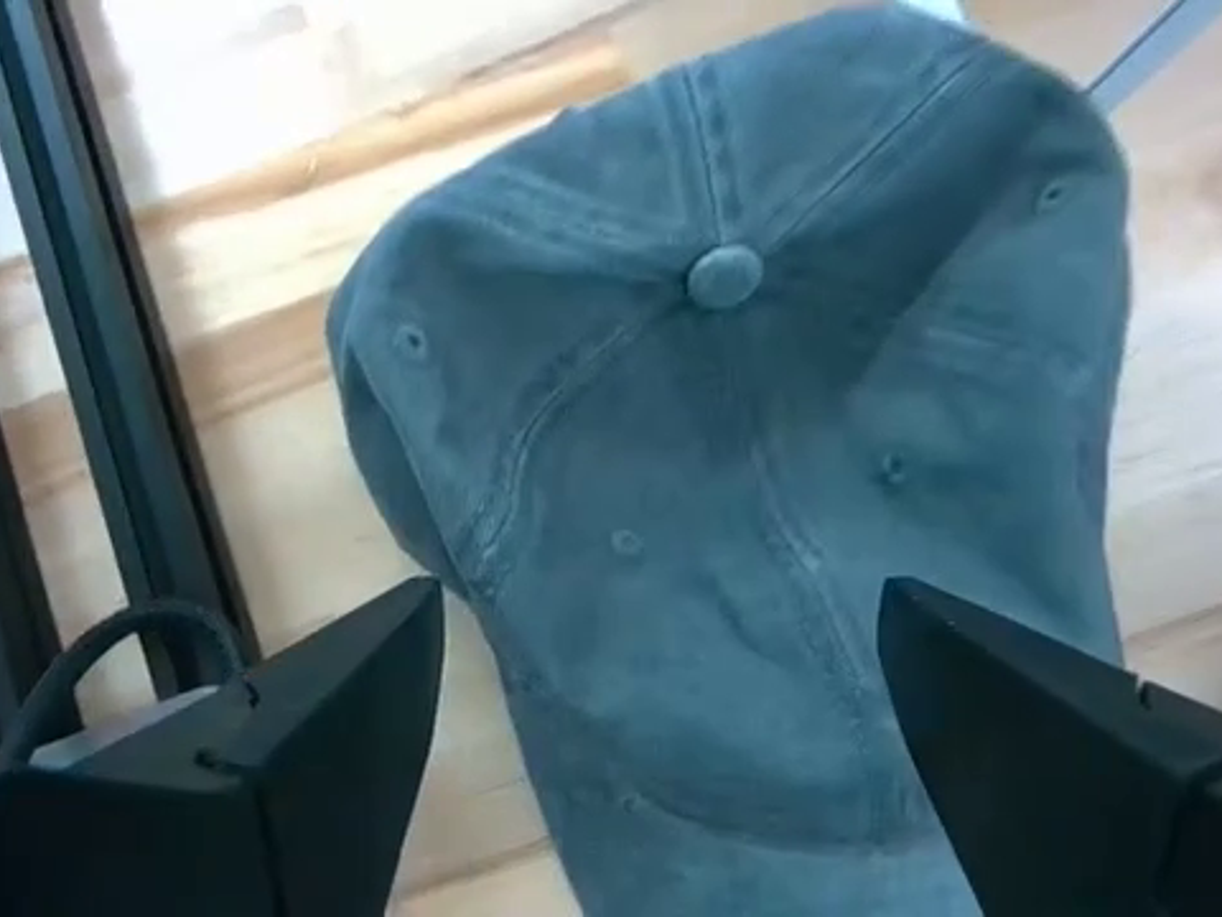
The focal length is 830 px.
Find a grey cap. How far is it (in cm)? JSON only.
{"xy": [726, 332], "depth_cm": 19.0}
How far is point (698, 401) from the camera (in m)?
0.191
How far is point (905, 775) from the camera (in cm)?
16.2
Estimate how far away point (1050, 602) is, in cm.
16.3
